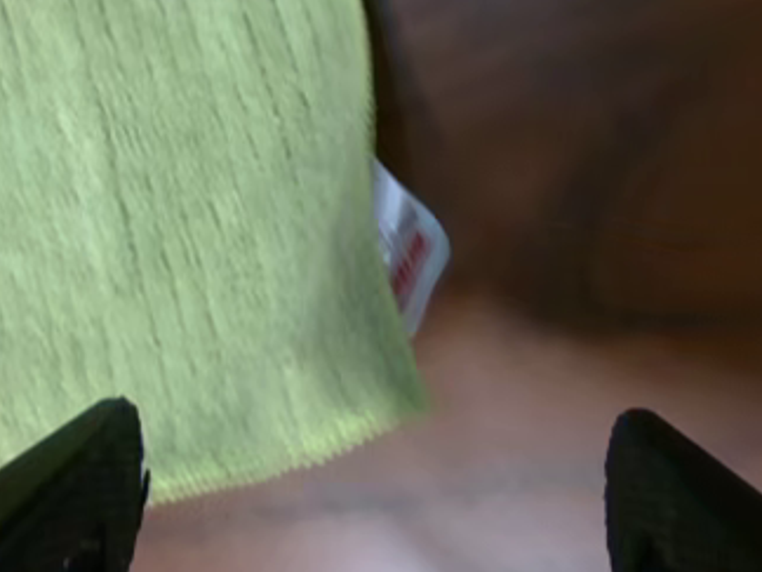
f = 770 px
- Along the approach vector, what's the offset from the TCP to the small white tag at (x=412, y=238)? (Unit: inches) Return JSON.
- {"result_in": 2.8}
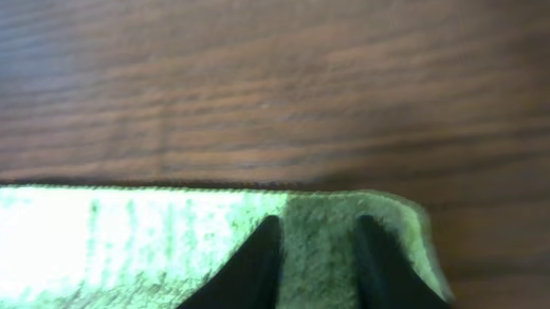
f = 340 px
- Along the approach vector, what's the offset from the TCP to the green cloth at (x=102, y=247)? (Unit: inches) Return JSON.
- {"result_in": 0.6}
